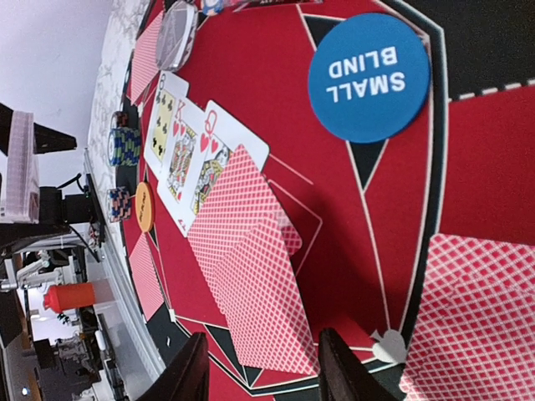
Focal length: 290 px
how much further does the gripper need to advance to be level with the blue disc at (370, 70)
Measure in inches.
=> About 1.4 inches, forward only.
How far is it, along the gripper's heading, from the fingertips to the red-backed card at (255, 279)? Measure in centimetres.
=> The red-backed card at (255, 279): 4.3 centimetres.
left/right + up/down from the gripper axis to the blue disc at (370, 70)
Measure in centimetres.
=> Move 3.7 centimetres right and 8.9 centimetres up.
